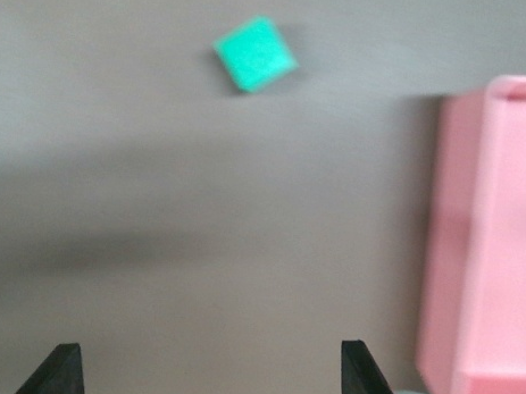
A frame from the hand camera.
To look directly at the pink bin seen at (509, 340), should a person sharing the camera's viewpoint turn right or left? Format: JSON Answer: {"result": "right"}
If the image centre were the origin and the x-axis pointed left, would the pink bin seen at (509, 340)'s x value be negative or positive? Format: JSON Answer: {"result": "negative"}
